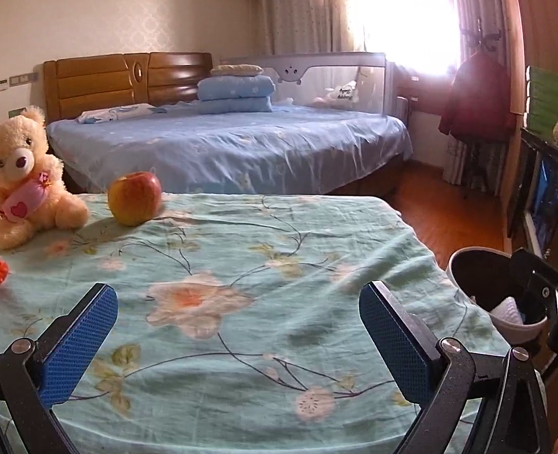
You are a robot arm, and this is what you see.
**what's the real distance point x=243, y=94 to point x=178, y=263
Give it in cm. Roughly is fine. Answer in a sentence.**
Point x=243, y=94 and point x=178, y=263 sit about 169 centimeters from each other.

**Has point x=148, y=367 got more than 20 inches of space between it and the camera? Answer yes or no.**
No

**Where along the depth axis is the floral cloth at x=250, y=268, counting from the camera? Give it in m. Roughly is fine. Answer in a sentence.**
The z-distance from the camera to the floral cloth at x=250, y=268 is 0.34 meters.

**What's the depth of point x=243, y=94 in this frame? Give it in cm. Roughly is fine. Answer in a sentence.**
Measured from the camera, point x=243, y=94 is 177 centimeters away.

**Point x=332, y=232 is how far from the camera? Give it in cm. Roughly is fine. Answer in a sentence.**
In camera coordinates, point x=332, y=232 has a depth of 42 centimeters.

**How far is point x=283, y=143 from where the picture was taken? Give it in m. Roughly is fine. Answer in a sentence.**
Point x=283, y=143 lies at roughly 0.86 meters from the camera.

